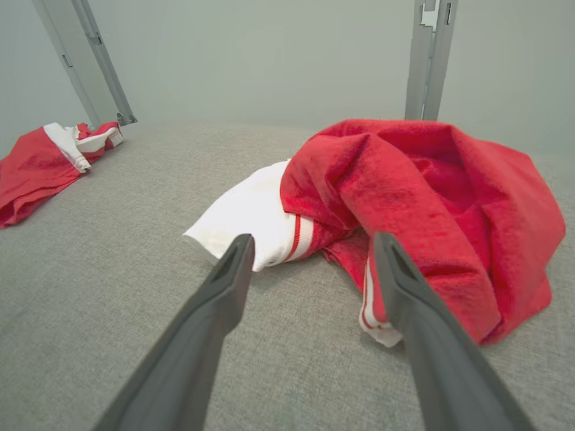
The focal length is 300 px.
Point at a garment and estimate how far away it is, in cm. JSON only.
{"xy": [419, 194], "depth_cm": 15.2}
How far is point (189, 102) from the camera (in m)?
0.940
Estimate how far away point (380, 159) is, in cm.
16.2
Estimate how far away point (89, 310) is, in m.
0.220
